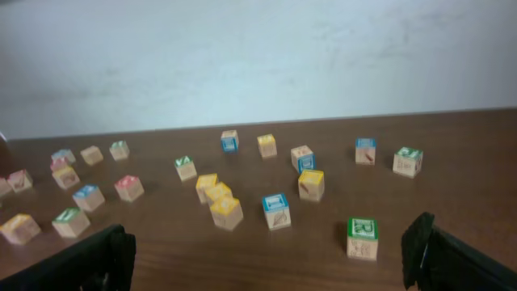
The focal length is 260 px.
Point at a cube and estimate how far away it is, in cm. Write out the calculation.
Pixel: (408, 158)
Opposite edges: (404, 176), (411, 148)
Span in the image = √((411 − 404)² + (176 − 148)²) = 29 px
Physical span ≈ 4.4 cm
Distance from the camera = focal length × physical span / span in the image = 260 × 4.4 / 29 = 39.4 cm
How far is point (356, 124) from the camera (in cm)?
58.7
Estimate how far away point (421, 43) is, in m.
0.520
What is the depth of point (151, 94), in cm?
70.1
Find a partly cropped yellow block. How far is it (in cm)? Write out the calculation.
Pixel: (311, 180)
Opposite edges: (311, 170), (311, 200)
Span in the image = 200 − 170 = 30 px
Physical span ≈ 4.4 cm
Distance from the camera = focal length × physical span / span in the image = 260 × 4.4 / 30 = 38.1 cm
